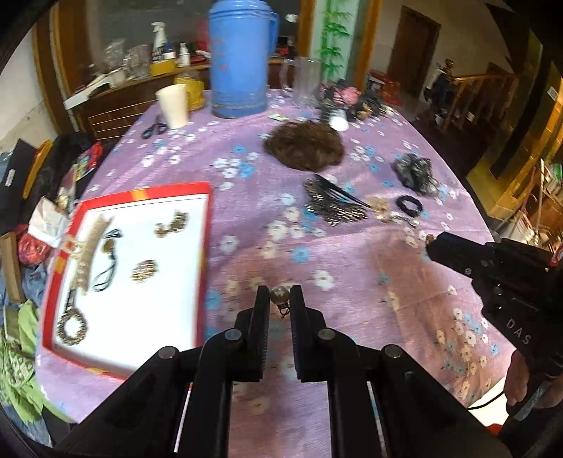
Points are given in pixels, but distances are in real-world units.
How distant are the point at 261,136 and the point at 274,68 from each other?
47.8 centimetres

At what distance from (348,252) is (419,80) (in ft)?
16.853

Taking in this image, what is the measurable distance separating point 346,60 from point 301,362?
3.647 ft

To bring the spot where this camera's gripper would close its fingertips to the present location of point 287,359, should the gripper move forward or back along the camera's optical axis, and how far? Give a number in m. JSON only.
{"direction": "forward", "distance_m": 0.069}

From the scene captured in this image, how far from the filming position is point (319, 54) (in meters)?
0.702

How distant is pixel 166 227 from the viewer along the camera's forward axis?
0.274m

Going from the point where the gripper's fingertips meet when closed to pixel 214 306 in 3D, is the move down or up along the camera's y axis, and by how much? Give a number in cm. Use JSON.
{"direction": "down", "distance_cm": 4.4}

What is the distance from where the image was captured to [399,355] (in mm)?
62

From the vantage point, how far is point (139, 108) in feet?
2.253

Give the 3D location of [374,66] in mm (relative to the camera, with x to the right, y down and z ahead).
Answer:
(1850, -3332, 2982)

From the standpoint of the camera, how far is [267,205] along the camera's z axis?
31.2 centimetres

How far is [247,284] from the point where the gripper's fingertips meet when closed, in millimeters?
121

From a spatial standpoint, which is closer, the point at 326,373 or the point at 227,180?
the point at 326,373

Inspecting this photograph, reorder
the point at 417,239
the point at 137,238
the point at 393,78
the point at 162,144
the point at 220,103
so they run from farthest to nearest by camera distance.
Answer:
1. the point at 393,78
2. the point at 220,103
3. the point at 162,144
4. the point at 417,239
5. the point at 137,238

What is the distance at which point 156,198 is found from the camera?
0.297 meters

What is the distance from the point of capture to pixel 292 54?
62.3 cm

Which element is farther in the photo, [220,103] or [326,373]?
[220,103]

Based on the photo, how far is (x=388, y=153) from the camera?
0.437 metres

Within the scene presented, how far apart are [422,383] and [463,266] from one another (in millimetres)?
103

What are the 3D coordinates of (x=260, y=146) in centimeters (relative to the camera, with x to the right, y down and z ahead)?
(-3.9, -17.8, 40.0)

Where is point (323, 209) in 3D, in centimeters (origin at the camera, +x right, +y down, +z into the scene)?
(5.9, -3.6, 29.3)

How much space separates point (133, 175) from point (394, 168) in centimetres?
53.5

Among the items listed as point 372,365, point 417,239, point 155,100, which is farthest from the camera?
point 155,100

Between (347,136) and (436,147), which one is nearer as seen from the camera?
(347,136)

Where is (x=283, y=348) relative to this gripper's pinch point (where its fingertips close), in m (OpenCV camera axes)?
(0.004, 0.083, 0.076)

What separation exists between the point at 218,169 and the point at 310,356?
34.5 cm

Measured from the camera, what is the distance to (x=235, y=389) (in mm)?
177
